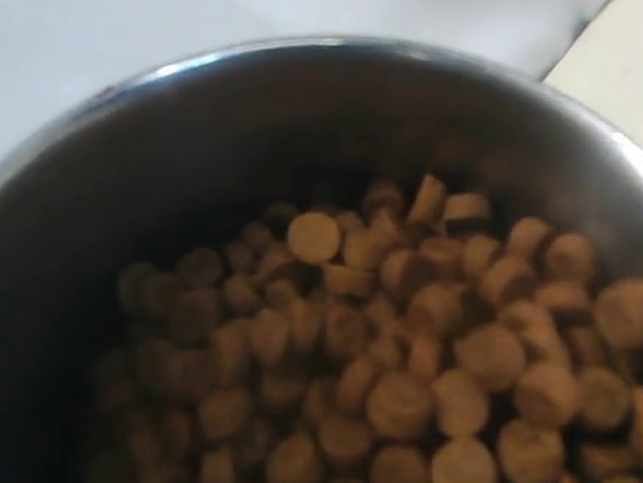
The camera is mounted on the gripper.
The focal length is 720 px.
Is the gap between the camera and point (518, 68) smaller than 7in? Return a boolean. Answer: False
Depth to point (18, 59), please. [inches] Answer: About 13.5in.
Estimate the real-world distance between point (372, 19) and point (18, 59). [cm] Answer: About 17.9cm.
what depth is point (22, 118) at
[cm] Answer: About 36.0cm.
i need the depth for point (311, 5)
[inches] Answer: About 14.5in.
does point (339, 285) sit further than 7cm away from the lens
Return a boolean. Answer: True
